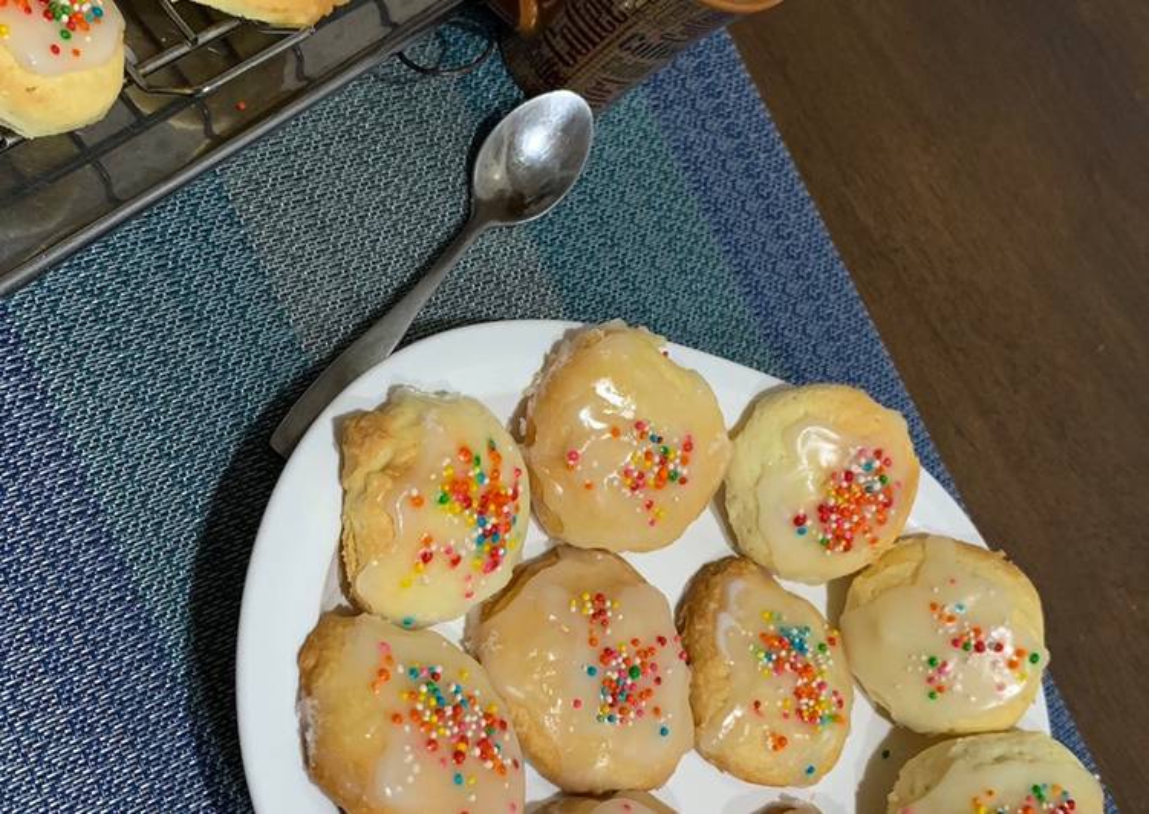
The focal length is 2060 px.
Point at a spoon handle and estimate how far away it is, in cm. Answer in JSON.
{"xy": [369, 343], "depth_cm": 60.3}
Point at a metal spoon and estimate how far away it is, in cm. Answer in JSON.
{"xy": [498, 201], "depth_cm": 63.7}
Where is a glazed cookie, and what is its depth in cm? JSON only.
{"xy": [588, 672], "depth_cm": 58.9}
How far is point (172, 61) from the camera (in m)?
0.56
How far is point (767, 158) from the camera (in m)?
0.71
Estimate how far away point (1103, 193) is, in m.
0.81
